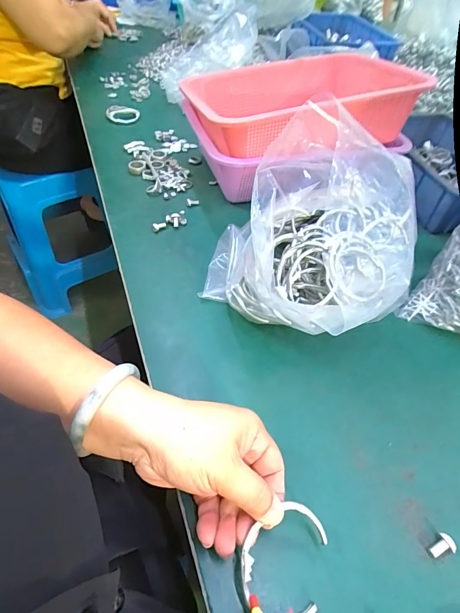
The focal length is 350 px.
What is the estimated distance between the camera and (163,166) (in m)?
0.553

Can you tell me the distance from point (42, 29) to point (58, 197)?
399 millimetres

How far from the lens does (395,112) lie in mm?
455

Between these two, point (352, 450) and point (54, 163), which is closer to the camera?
point (352, 450)

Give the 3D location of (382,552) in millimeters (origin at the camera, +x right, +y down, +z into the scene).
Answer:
(106, 172, 244)

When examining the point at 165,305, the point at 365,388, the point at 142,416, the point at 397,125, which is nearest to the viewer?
the point at 142,416

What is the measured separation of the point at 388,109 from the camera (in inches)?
17.64

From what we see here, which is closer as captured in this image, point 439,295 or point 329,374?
point 329,374

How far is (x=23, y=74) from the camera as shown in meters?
0.803

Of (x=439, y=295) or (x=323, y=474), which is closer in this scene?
(x=323, y=474)

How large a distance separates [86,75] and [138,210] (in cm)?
51.7

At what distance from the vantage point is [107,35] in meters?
1.000

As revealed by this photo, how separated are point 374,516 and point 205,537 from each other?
129 millimetres

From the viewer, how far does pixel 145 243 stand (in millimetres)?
434

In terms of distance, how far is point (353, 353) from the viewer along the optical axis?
35.8cm

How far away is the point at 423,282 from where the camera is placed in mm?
402

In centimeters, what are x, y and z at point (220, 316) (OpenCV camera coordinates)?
(-1.1, 1.1, 37.1)

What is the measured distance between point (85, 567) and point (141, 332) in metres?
0.216

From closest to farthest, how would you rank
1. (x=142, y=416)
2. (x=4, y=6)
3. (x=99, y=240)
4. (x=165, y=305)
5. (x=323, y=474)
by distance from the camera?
(x=142, y=416) → (x=323, y=474) → (x=165, y=305) → (x=4, y=6) → (x=99, y=240)

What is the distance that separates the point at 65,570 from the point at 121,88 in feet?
2.802

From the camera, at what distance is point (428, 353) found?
1.190ft

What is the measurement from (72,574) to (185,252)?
339 millimetres

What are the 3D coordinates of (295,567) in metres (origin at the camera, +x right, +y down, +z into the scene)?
(0.044, 0.176, 0.235)
